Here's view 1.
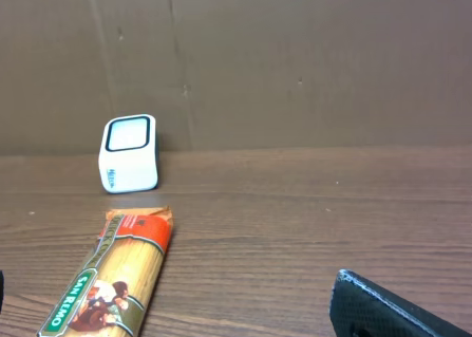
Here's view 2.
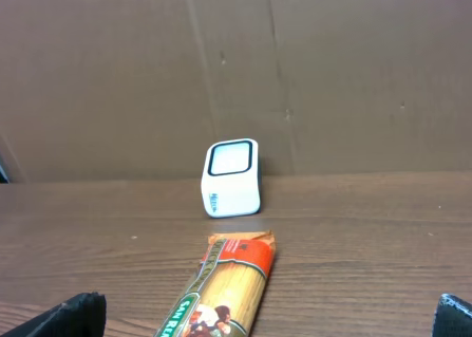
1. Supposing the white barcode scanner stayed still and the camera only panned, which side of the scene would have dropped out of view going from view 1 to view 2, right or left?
right
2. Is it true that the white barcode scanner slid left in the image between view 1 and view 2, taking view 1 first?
no
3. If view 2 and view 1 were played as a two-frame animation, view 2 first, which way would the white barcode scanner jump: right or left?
left
